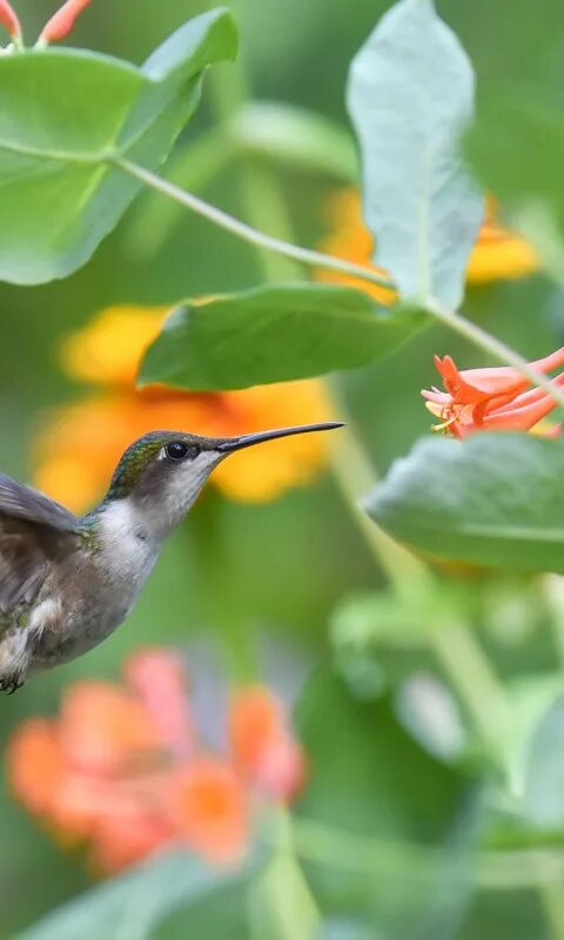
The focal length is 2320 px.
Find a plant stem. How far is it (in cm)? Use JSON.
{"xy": [243, 227], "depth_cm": 29.4}
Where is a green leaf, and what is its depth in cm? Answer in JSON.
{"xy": [274, 337], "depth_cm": 29.9}
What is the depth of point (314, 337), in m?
0.299
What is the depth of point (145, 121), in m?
0.293
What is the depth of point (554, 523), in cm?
26.9
